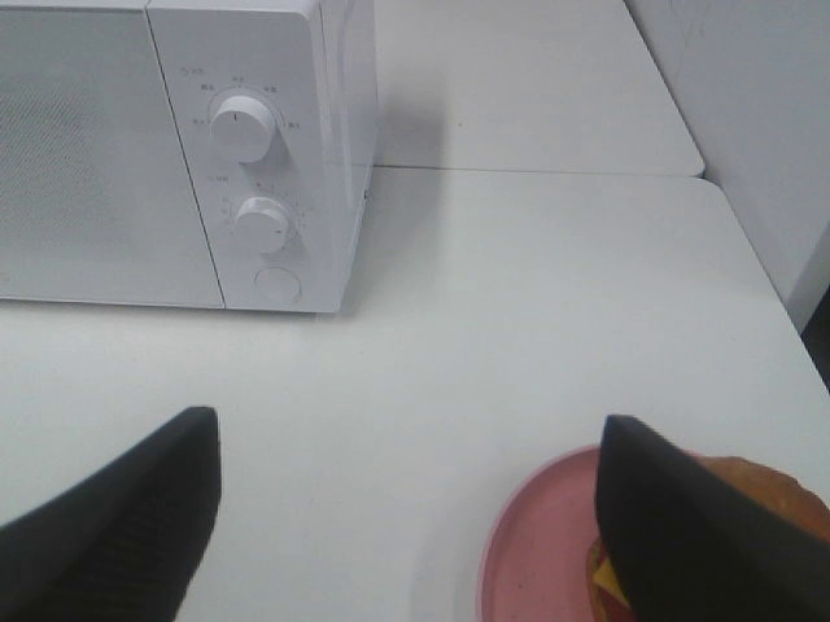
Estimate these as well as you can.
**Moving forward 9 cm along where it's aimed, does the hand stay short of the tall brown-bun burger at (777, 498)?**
Yes.

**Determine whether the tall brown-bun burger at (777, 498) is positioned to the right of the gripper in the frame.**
Yes.

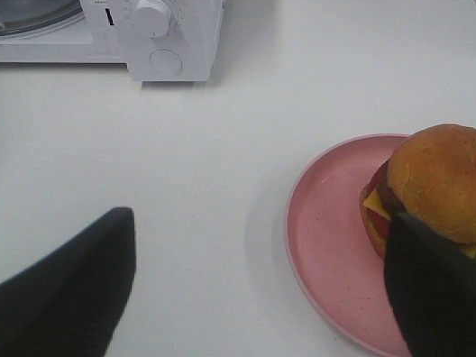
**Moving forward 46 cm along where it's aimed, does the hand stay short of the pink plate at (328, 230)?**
No.

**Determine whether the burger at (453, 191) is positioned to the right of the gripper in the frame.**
Yes.

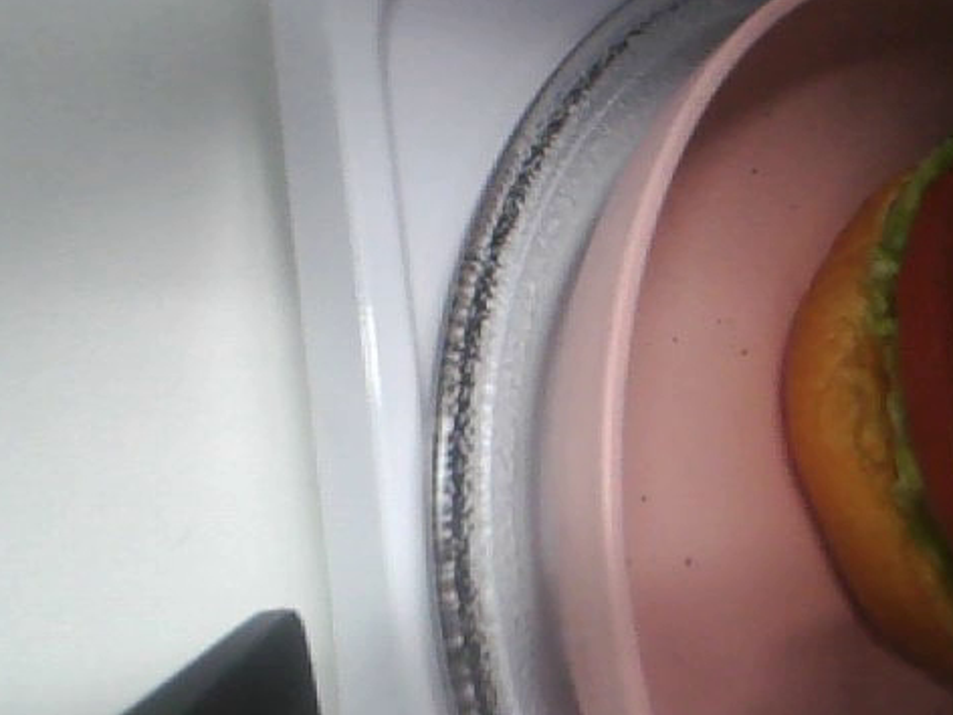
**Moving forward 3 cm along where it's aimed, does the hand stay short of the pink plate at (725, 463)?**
Yes.

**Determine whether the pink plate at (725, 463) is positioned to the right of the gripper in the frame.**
Yes.

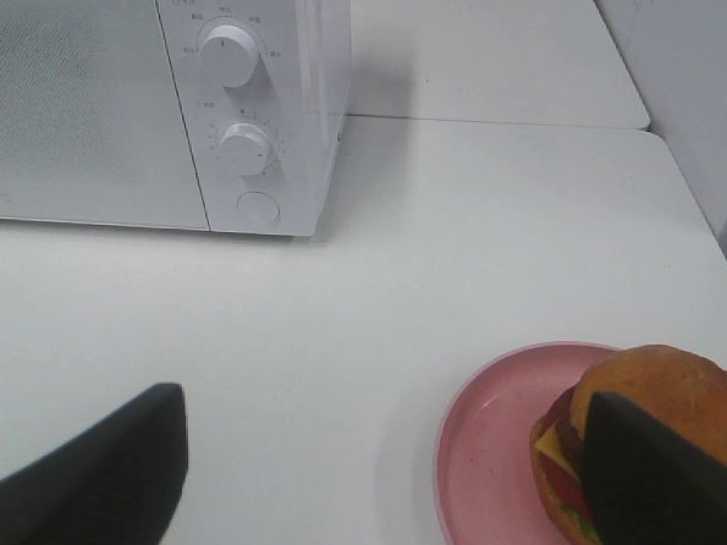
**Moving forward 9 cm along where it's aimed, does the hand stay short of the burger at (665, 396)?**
Yes.

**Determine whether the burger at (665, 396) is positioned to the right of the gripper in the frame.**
Yes.

